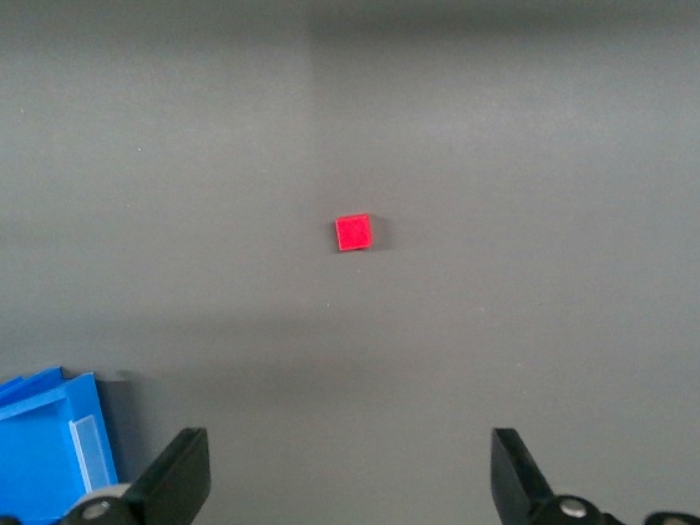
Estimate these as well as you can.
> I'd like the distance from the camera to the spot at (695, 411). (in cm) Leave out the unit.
57.3
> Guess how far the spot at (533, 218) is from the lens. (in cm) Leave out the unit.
55.9
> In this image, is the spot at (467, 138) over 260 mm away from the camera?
yes
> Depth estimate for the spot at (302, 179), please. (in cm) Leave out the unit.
58.0
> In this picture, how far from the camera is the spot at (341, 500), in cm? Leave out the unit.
64.3
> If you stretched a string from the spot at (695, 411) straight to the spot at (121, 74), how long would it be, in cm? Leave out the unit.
81.2
